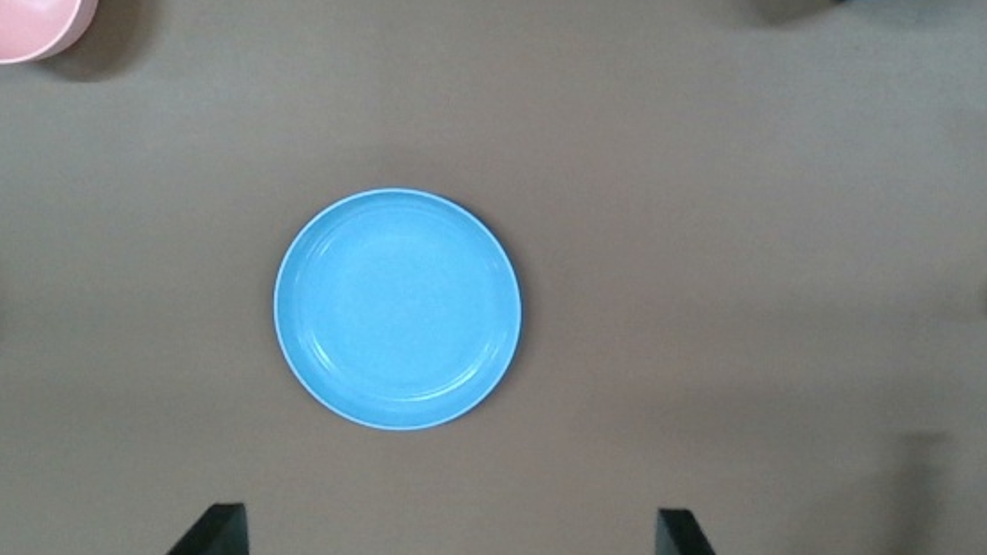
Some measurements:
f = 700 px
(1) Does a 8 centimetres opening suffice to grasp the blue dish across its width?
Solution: No.
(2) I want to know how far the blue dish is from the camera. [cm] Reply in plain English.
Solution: Close to 57.2 centimetres.
